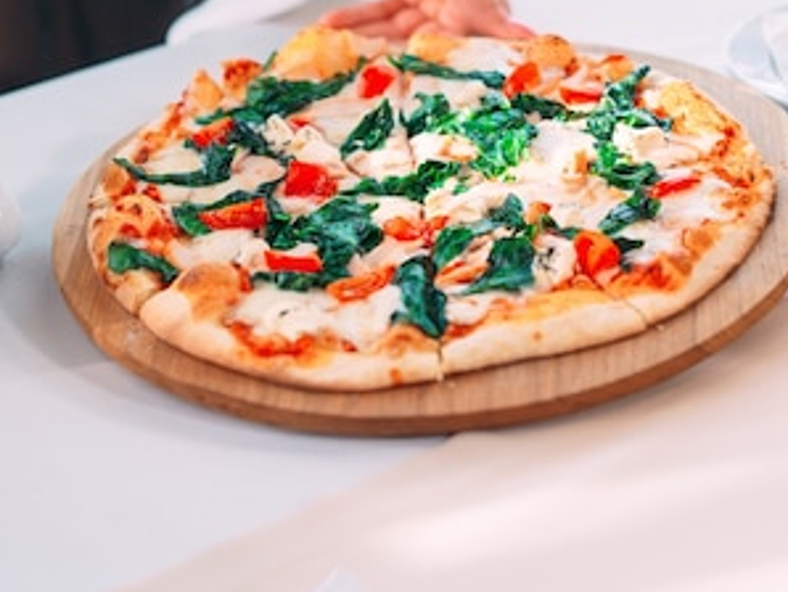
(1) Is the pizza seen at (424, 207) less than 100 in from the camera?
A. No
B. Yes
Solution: B. Yes
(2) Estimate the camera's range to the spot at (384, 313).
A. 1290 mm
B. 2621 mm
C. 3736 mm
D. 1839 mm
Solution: A. 1290 mm
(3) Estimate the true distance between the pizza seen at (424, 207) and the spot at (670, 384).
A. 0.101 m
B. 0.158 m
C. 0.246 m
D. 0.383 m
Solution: B. 0.158 m
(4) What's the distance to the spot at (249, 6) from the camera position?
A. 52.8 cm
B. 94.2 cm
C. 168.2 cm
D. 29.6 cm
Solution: C. 168.2 cm
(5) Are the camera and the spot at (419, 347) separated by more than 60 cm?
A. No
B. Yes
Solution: B. Yes
